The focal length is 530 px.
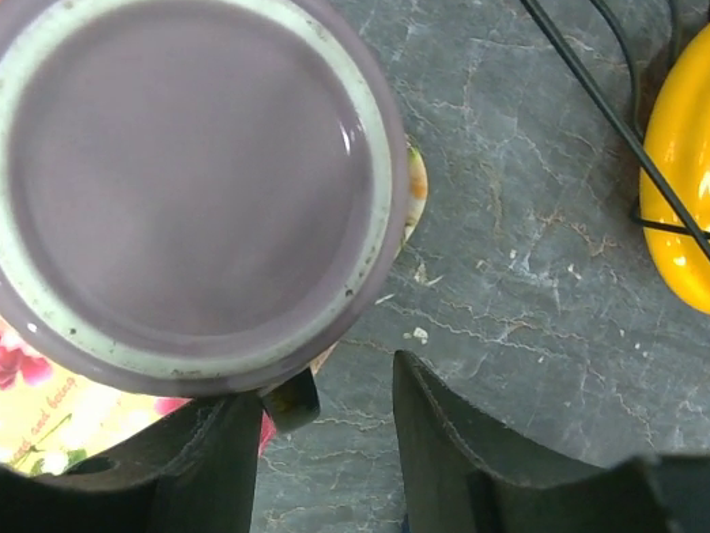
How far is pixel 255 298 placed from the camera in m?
0.10

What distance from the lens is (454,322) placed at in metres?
0.22

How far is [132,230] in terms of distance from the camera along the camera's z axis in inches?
3.55

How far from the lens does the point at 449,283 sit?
0.709ft

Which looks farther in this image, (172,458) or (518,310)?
(518,310)

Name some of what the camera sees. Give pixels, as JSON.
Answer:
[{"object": "pale ring", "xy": [176, 178]}]

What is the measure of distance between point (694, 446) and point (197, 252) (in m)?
0.30

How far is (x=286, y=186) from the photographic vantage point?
0.10 meters

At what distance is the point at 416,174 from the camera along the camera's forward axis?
0.19 m

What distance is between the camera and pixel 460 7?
0.634ft

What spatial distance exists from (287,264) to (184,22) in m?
0.04

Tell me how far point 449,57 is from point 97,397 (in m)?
0.17

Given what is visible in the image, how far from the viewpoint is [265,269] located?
0.324ft

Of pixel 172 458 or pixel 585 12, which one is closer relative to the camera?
pixel 172 458

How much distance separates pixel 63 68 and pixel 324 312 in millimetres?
60

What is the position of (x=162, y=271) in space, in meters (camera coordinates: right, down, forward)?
(-0.034, 0.001, 0.093)

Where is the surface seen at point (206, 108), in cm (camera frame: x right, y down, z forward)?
(-2.6, -2.7, 9.2)
